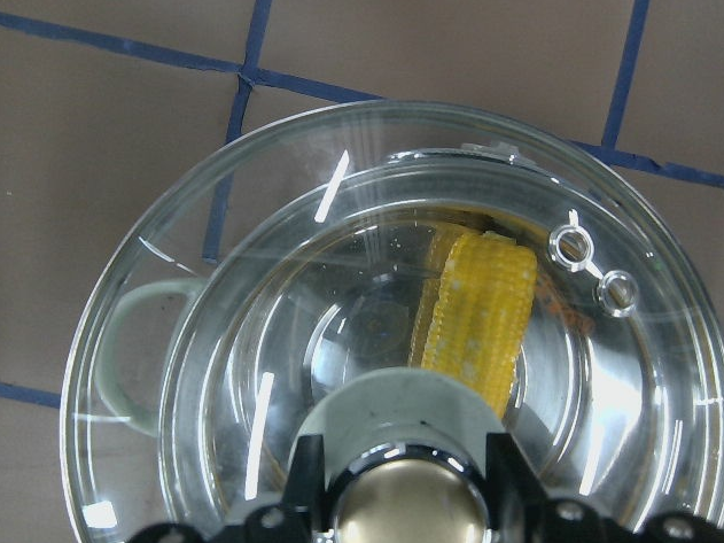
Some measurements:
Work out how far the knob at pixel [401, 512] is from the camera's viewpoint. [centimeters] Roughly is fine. The depth is 13 cm.
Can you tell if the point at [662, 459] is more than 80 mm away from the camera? yes
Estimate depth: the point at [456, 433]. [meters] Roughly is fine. 0.15 m, roughly.
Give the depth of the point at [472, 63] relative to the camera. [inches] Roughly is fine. It's roughly 14 in from the lens.
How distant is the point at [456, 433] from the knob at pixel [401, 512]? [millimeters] Estimated: 27 mm.
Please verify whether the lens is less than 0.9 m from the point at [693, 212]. yes
